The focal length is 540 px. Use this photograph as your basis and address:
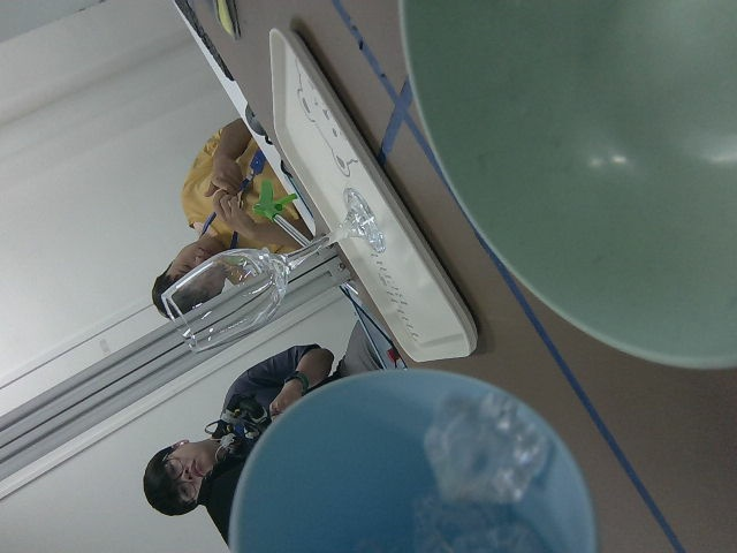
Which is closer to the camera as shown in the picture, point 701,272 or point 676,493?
point 701,272

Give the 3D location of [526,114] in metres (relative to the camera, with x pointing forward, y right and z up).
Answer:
(0.182, 0.054, 0.056)

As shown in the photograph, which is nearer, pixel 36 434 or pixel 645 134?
pixel 645 134

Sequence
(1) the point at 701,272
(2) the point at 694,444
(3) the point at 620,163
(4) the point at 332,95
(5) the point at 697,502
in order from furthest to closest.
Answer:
(4) the point at 332,95, (5) the point at 697,502, (2) the point at 694,444, (3) the point at 620,163, (1) the point at 701,272

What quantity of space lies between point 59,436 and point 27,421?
3.9cm

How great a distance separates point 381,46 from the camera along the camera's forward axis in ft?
1.020

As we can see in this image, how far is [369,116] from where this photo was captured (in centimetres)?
38.4

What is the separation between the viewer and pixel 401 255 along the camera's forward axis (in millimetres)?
475

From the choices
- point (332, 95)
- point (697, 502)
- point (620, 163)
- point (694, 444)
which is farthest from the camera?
point (332, 95)

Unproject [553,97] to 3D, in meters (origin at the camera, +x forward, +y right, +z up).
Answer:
(0.178, 0.061, 0.061)

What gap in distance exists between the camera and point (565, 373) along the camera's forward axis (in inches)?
12.64

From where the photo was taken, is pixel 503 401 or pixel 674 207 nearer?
pixel 674 207

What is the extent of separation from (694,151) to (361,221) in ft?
1.223

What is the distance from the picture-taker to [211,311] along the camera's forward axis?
46.6 cm

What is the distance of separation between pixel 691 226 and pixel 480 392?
0.085 meters

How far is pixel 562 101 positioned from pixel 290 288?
53.5 cm

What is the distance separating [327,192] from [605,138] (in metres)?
0.443

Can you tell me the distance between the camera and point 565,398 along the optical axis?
33.8 cm

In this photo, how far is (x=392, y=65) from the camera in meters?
0.311

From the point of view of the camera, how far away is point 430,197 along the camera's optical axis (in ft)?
1.184

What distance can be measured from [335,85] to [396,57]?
119 millimetres

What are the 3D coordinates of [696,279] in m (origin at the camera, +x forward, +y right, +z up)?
(0.147, 0.090, 0.000)

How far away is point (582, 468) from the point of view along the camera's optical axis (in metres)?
0.372
